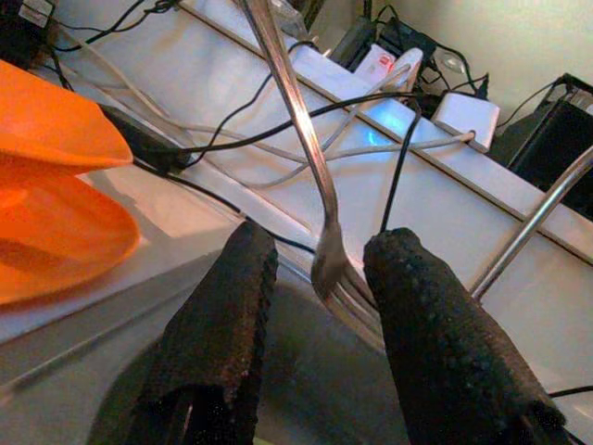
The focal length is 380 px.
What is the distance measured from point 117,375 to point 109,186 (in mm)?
245

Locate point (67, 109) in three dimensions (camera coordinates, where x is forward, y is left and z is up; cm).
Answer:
(28.6, 17.7, 8.3)

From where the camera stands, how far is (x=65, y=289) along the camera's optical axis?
195 mm

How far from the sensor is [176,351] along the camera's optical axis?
61 mm

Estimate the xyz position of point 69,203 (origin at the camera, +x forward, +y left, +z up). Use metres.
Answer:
(0.261, 0.160, 0.010)

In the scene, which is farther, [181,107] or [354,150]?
[181,107]

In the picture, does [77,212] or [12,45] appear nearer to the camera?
[77,212]

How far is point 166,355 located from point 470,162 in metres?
0.47

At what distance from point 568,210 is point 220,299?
20.03 inches

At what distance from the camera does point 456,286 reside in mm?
75

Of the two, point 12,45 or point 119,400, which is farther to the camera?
point 12,45

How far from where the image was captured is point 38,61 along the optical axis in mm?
541

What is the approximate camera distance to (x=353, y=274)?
0.462ft

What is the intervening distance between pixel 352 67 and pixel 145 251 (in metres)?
0.41

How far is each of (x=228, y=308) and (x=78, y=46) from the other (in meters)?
0.64

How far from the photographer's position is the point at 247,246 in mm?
90

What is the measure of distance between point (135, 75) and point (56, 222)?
390 mm

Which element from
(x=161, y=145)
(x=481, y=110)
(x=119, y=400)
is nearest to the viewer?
(x=119, y=400)

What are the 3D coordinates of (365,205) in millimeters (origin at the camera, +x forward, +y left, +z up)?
(503, -95, 16)

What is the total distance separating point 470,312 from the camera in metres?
0.07

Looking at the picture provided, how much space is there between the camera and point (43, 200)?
0.25 meters

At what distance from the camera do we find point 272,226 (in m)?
0.52

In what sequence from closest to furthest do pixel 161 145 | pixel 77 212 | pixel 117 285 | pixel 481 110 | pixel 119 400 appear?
pixel 119 400 < pixel 117 285 < pixel 77 212 < pixel 481 110 < pixel 161 145
